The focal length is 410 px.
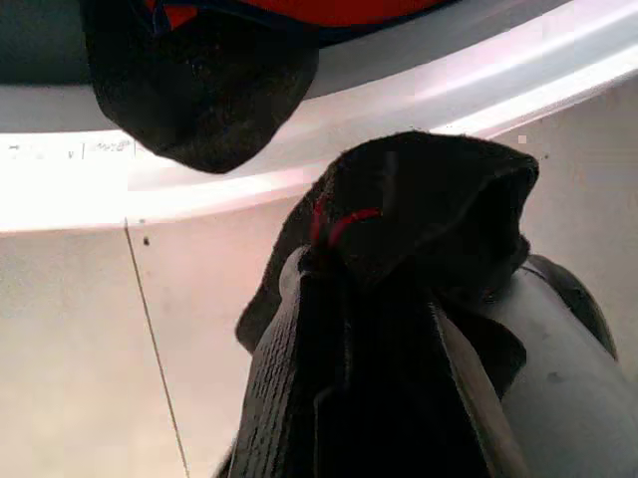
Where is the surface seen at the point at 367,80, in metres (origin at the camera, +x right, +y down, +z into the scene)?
(0.016, -0.057, 0.150)

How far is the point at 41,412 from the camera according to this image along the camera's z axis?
1.436 feet

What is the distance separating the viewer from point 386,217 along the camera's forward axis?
0.256 feet

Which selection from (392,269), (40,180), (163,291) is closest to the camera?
(392,269)

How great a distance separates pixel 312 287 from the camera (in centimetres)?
7.0

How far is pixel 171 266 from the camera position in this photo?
1.416 feet

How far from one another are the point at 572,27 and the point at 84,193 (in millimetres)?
203

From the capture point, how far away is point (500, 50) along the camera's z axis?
0.153m

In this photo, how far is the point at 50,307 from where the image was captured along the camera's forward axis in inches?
17.13

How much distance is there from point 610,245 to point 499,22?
1.215 feet

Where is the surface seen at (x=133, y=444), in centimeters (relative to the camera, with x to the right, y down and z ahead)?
(-20.9, 23.1, 43.5)

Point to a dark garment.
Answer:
(428, 209)

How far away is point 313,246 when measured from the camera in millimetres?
95

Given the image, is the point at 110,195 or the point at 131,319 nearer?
the point at 110,195

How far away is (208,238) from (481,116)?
30.9cm

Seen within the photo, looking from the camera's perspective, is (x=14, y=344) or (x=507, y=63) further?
(x=14, y=344)

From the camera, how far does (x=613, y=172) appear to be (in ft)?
1.345

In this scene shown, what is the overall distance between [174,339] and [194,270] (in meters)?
0.078
